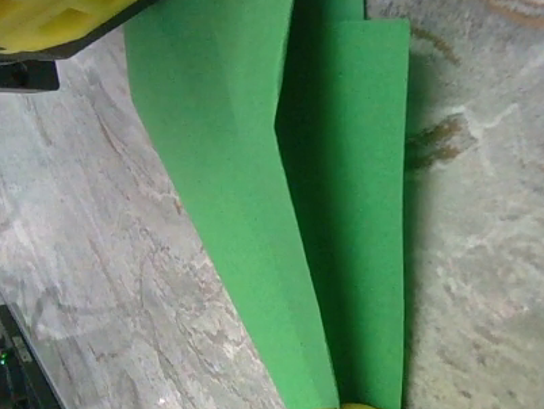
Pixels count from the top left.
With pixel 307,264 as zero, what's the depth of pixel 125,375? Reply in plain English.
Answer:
It's 122 mm farther away.
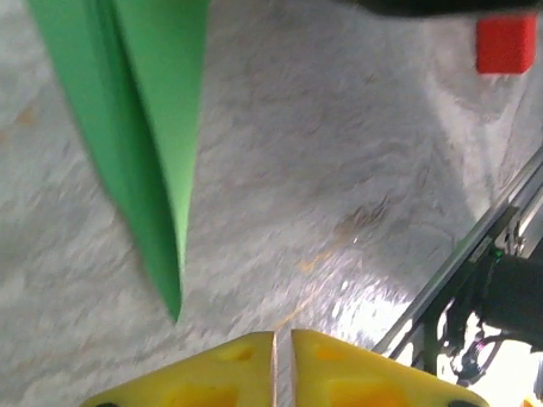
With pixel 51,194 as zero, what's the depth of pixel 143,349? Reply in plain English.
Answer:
It's 30 mm farther away.
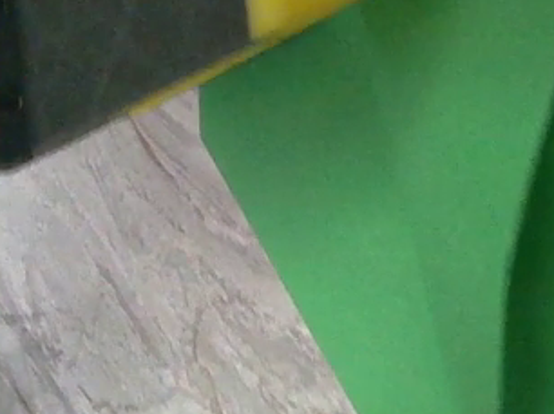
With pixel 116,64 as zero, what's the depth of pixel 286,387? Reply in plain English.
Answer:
It's 77 mm farther away.
